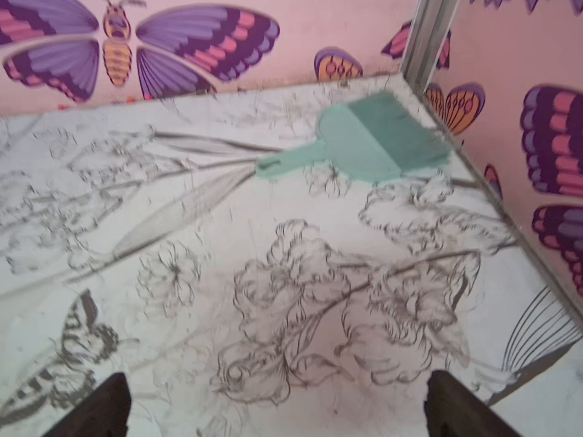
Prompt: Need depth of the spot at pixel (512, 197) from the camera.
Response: About 13.1 inches.

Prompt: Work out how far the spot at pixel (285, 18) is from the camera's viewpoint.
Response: Maybe 15.7 inches.

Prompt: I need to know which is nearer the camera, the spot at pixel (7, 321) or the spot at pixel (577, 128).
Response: Should be the spot at pixel (7, 321).

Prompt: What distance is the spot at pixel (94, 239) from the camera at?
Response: Its depth is about 10.6 inches.

